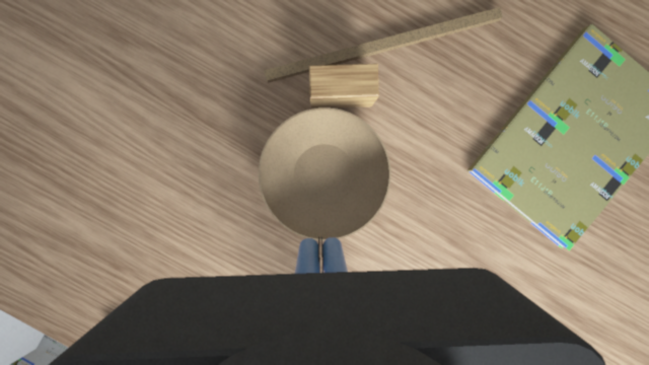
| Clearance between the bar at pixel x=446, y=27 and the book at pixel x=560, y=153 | 8.5 cm |
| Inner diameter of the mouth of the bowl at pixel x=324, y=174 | 13.7 cm |
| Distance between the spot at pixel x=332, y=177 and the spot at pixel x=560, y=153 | 26.8 cm |
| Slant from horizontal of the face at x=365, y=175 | 32 degrees |
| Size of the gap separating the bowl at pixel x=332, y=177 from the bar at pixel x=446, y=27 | 5.8 cm |
